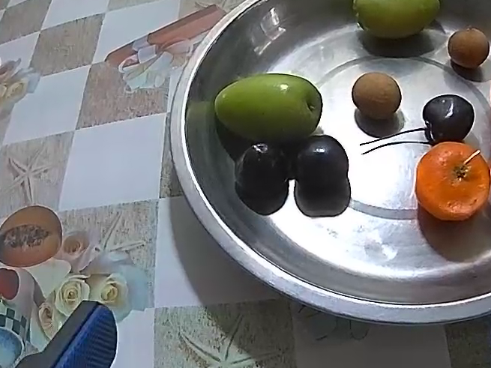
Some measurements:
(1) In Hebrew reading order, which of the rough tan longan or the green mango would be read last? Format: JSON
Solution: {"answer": "the green mango"}
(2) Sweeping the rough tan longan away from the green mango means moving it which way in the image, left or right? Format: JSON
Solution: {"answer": "right"}
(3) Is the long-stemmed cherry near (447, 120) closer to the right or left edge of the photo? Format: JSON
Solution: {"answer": "right"}
